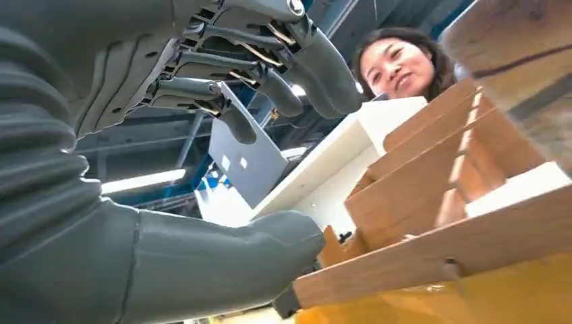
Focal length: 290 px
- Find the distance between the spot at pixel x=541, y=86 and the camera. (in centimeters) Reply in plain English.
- From where the picture was taken, the spot at pixel x=541, y=86 is about 6.6 centimeters away.
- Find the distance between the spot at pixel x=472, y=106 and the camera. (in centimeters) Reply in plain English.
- From where the picture was taken, the spot at pixel x=472, y=106 is about 17.2 centimeters away.
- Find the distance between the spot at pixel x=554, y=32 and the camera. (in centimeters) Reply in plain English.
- From where the picture was taken, the spot at pixel x=554, y=32 is about 6.1 centimeters away.
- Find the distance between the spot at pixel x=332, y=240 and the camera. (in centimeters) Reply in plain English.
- From where the picture was taken, the spot at pixel x=332, y=240 is about 19.2 centimeters away.
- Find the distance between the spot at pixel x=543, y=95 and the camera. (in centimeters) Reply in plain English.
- From where the picture was taken, the spot at pixel x=543, y=95 is about 6.7 centimeters away.
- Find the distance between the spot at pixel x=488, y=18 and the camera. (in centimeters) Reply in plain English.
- From where the picture was taken, the spot at pixel x=488, y=18 is about 6.6 centimeters away.
